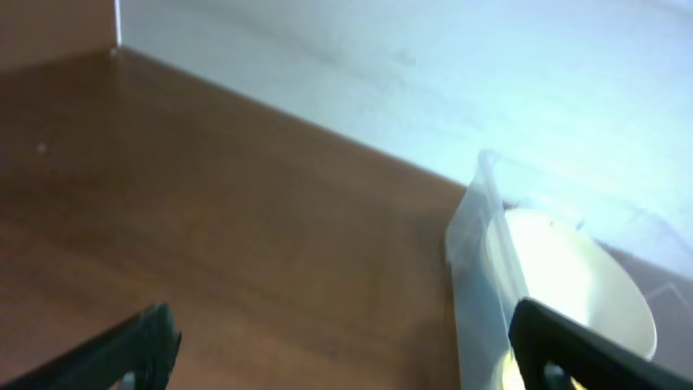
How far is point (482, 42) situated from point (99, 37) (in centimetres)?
65.3

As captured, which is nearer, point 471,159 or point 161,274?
point 161,274

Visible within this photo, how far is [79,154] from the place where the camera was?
0.42m

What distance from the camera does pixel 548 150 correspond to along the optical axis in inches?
23.40

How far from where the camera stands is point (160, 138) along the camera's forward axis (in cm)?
48.8

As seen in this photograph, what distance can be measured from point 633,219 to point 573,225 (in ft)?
0.24

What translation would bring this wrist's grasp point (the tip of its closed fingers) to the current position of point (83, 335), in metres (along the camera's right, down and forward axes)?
(-0.205, 0.075, 0.177)

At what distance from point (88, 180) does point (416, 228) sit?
16.37 inches

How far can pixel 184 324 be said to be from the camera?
0.997 feet

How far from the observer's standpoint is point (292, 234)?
42.7 cm

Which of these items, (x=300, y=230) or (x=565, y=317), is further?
(x=300, y=230)

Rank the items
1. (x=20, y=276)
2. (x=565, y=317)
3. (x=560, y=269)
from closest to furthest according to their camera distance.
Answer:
(x=565, y=317) < (x=20, y=276) < (x=560, y=269)

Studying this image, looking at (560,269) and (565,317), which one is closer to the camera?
(565,317)

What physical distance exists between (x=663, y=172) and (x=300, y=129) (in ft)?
2.01

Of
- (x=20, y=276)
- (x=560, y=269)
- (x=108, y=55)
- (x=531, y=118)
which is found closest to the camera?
(x=20, y=276)

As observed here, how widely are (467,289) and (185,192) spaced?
1.158ft

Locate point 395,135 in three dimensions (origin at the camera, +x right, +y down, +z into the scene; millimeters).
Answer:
(88, -110, 643)

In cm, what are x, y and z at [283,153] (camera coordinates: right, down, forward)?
(-10.1, -6.8, 55.6)

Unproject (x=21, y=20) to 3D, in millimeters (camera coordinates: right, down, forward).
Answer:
(-463, -250, 495)

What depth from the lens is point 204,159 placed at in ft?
1.58

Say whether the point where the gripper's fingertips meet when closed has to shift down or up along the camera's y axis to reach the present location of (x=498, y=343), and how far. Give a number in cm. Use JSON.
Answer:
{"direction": "down", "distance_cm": 9.2}

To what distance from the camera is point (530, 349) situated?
0.285 ft

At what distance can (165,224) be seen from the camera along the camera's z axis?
37.9cm

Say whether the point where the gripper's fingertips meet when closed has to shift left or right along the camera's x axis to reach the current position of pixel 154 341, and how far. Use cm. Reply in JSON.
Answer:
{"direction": "left", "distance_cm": 4.5}

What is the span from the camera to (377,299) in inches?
15.42

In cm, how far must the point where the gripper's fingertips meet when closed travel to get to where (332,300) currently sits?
28.7

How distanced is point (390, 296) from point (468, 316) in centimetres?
8.6
